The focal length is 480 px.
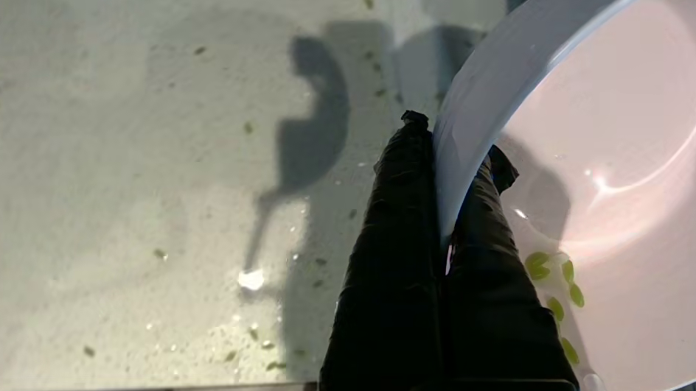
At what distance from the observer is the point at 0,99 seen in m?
0.34

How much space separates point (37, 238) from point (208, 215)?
4.39 inches

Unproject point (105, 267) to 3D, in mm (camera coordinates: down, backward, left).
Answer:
(50, -346, 168)

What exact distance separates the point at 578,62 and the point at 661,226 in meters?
0.07

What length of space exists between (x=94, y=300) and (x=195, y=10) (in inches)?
8.63

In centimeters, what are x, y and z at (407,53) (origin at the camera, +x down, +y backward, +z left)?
(-11.4, -37.8, -4.8)

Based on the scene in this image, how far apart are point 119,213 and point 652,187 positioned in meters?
0.33

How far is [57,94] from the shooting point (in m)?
0.34

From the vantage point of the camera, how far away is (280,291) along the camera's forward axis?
0.36 m

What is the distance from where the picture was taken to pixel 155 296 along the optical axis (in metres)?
0.35

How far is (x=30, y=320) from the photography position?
0.34 meters

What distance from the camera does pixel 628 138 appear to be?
149 mm

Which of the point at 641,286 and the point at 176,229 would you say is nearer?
the point at 641,286

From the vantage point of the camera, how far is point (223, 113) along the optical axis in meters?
0.36

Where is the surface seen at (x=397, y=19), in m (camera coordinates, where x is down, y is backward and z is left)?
(-0.142, -0.377, -0.040)

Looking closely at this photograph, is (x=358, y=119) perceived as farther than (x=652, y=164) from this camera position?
Yes

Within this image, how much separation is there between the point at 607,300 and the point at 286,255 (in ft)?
0.81

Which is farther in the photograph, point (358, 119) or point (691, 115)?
point (358, 119)

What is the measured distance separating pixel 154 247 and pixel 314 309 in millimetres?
124

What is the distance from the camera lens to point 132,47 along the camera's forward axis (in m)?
0.35

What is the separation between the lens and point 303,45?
0.37m
